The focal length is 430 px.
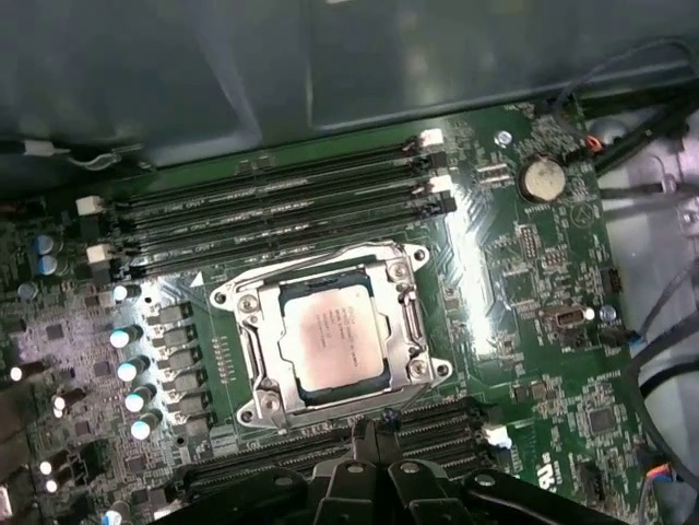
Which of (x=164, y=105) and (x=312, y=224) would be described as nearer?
(x=164, y=105)

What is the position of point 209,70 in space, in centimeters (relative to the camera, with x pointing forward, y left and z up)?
(12.5, 4.0, 5.7)

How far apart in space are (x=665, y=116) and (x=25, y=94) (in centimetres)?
27.8

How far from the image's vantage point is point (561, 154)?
21.3cm

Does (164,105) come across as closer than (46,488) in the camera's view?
Yes

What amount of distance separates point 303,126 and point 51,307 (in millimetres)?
140

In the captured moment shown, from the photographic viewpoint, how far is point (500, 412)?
19.3 cm

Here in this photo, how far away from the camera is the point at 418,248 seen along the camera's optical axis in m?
0.206

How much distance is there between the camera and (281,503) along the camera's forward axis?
0.091 metres

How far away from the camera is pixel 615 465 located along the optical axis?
0.713ft

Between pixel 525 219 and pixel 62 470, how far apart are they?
24.1cm

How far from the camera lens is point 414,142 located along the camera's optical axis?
0.194 meters

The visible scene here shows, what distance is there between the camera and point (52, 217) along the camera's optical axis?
0.194m

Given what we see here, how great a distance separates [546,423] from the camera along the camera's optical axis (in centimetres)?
21.4

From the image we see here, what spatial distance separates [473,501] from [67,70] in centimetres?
14.6

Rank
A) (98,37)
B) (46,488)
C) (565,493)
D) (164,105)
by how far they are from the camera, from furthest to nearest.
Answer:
(565,493) → (46,488) → (164,105) → (98,37)

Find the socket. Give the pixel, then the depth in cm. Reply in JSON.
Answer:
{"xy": [250, 378], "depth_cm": 19.7}

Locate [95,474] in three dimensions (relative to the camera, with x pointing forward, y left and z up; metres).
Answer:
(0.193, 0.114, -0.092)

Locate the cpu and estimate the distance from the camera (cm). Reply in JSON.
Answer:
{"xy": [331, 335], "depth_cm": 19.6}
